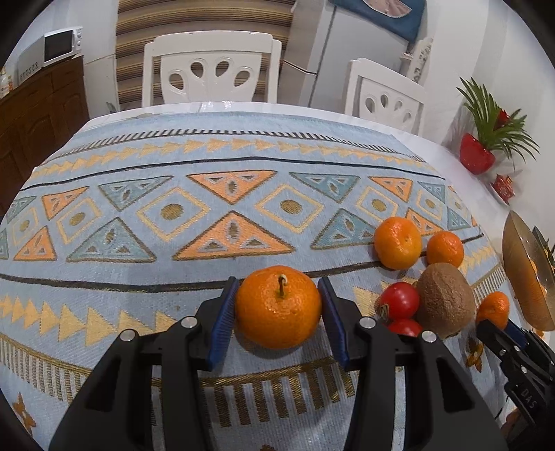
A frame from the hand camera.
Query: How broad is the orange at pixel (278, 303)?
Result: 1.7 in.
Query: Estimate the real-world distance between the orange at pixel (278, 303) and the kiwi at pixel (447, 307).
Result: 4.4 in.
Query: Find the depth of the tomato at pixel (399, 299).
Result: 4.7 in.
